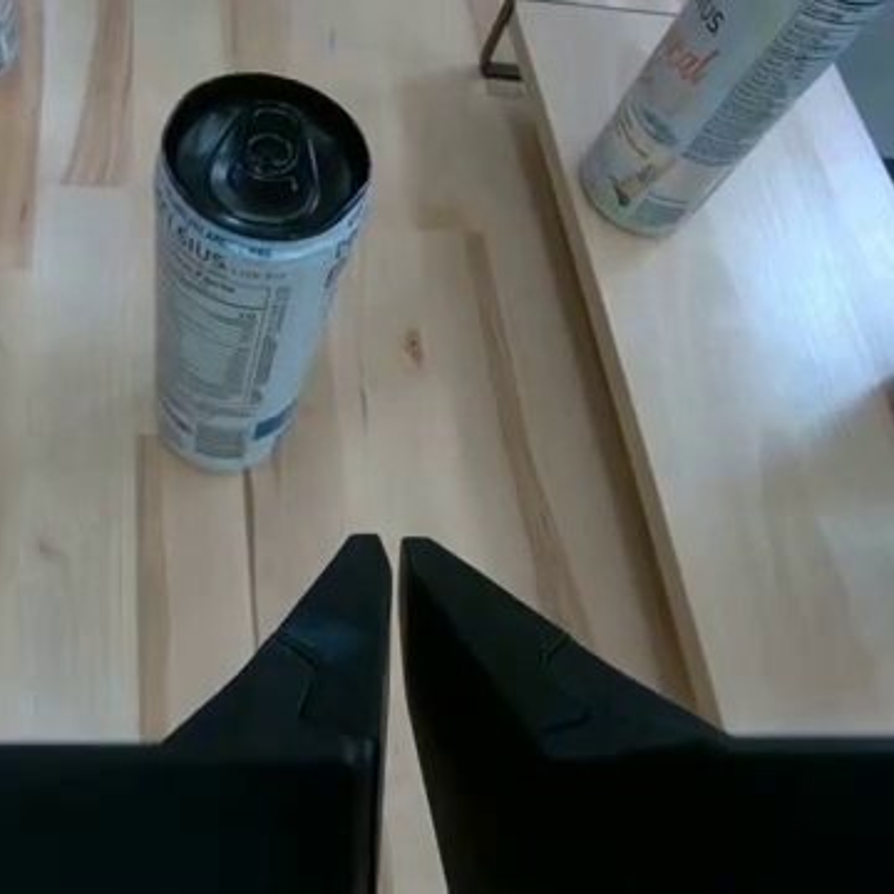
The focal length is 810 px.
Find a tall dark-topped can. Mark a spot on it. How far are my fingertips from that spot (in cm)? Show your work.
Where the fingertips would meet: at (412, 579), depth ≈ 10.9 cm
Tall dark-topped can: at (259, 299), depth ≈ 21.9 cm
Forward = object depth - fingertip depth = 21.9 - 10.9 = 11.0 cm
Right of the fingertips ≈ -3.1 cm
Down from the fingertips ≈ -5.7 cm
Total distance = √(forward² + right² + down²) = √(11.0² + (-3.1)² + (-5.7)²) = 12.8 cm
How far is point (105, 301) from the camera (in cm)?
35.6
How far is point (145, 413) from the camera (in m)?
0.340
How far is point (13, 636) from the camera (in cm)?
29.4
